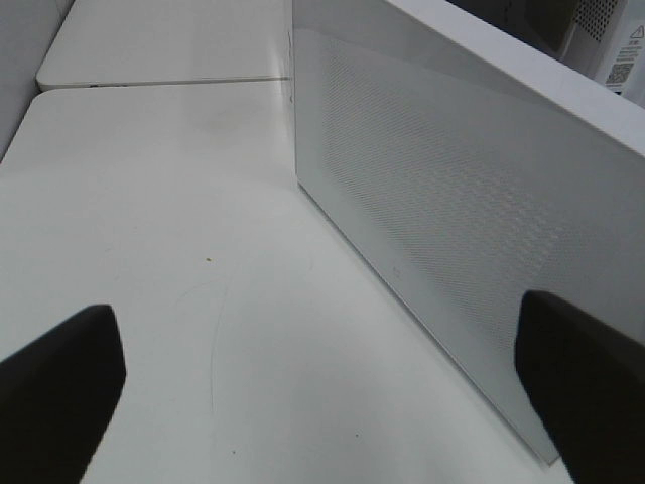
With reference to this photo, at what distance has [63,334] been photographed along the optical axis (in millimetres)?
101

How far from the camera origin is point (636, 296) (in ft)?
0.785

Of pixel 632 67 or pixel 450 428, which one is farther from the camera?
pixel 632 67

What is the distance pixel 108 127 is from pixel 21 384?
614 millimetres

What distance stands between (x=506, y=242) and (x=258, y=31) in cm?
65.5

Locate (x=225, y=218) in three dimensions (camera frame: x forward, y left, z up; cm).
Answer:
(52.7, 10.1, 0.2)

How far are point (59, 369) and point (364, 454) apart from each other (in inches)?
12.32

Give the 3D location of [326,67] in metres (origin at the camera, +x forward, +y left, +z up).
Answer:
(0.410, -0.004, 0.126)

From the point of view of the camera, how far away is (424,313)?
424mm

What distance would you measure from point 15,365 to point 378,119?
315 mm

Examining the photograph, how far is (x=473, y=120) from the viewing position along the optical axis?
0.289 metres

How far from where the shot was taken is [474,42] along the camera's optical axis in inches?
10.89

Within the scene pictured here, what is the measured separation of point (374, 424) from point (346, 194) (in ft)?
0.652

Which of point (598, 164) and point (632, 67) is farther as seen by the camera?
point (632, 67)

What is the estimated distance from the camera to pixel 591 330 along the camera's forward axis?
98 millimetres

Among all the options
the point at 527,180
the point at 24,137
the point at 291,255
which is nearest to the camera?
the point at 527,180

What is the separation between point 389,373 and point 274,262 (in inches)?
6.03

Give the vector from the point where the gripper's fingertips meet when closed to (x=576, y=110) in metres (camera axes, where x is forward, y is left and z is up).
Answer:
(0.113, -0.119, 0.083)

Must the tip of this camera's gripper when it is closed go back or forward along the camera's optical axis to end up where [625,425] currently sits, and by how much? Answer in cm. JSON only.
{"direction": "back", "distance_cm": 3.7}

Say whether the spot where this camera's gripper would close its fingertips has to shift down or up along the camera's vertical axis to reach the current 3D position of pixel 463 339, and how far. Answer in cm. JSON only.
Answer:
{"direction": "down", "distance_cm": 6.1}

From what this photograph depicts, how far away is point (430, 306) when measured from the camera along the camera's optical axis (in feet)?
1.337

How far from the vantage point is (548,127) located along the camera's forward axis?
0.809 ft

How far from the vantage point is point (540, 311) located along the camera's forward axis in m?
0.110

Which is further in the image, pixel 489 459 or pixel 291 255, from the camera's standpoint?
pixel 291 255

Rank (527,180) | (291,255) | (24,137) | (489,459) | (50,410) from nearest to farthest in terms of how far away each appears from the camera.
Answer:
1. (50,410)
2. (527,180)
3. (489,459)
4. (291,255)
5. (24,137)

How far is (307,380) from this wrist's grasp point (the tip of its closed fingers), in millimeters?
297

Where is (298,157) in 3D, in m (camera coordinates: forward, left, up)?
(0.529, 0.023, 0.066)
